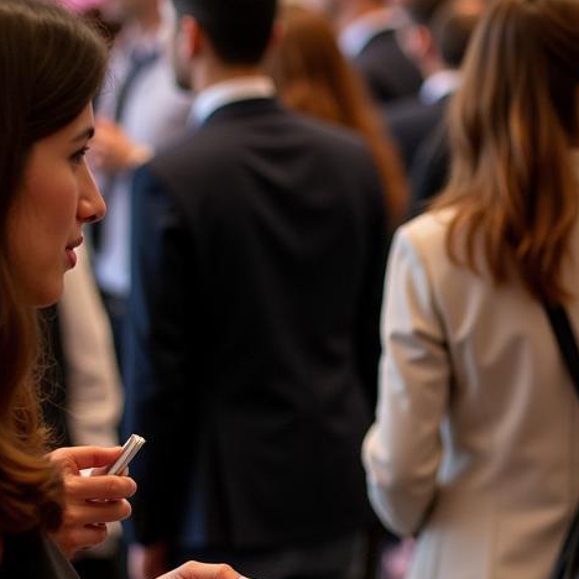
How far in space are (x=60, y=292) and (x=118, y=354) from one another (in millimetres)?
3603

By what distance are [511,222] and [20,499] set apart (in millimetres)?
1220

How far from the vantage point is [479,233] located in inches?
95.5

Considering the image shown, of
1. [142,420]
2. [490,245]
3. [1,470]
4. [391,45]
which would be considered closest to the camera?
[1,470]

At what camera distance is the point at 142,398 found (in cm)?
297

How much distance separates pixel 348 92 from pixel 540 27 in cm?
135

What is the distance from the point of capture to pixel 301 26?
12.3ft

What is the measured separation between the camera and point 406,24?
6719 millimetres

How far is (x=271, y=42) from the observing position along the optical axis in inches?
128

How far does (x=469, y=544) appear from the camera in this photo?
2.44m

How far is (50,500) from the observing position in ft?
4.55

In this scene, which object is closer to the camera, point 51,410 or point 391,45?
point 51,410

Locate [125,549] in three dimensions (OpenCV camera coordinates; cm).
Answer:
(-38, 61, 400)

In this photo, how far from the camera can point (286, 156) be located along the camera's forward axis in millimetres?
3073

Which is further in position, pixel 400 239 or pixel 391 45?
pixel 391 45

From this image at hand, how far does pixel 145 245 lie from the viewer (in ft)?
9.76

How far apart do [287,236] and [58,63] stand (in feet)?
5.29

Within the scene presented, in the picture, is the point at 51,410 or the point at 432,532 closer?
the point at 432,532

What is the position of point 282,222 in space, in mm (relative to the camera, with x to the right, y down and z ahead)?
(-11, -118, 3037)

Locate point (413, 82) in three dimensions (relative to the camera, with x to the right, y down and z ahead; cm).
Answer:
(40, -67, 556)

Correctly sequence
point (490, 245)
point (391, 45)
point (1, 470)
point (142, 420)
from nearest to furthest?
point (1, 470) → point (490, 245) → point (142, 420) → point (391, 45)

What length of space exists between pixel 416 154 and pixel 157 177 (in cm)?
197

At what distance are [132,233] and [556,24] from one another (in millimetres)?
911
